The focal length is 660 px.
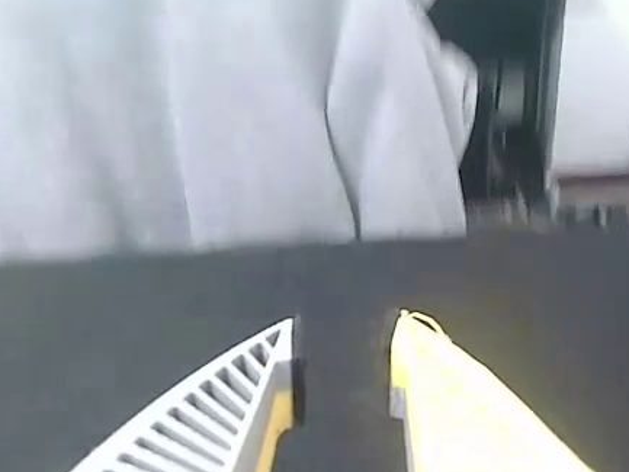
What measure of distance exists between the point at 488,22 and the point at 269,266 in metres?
1.31

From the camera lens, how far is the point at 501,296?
486 millimetres

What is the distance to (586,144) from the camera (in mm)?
1671

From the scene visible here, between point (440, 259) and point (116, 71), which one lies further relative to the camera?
point (116, 71)

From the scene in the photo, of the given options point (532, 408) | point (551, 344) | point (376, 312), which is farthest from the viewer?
point (376, 312)

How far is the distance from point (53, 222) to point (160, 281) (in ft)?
0.92

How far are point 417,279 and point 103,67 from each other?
17.45 inches

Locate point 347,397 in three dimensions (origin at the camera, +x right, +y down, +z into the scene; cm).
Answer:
(2.2, 10.3, 42.7)

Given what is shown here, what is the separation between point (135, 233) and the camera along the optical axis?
0.83m

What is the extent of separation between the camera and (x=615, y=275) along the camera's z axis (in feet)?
1.61

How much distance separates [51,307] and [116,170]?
27.1 cm

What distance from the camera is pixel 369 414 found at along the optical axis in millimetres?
413

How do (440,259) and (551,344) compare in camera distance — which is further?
(440,259)

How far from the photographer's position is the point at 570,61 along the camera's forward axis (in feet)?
5.23

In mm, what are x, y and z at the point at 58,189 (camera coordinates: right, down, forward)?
(-291, -53, 762)

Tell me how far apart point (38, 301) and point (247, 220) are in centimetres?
34.9

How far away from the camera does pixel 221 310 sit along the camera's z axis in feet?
1.70

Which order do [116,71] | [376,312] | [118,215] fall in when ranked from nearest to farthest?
[376,312]
[116,71]
[118,215]

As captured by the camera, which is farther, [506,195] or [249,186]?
[506,195]

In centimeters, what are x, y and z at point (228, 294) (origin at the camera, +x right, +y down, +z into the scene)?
(-6.9, 4.6, 53.3)

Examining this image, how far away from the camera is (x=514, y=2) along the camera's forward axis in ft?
5.29

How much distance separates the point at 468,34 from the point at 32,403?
1.46m

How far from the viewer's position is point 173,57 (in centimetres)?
76.8
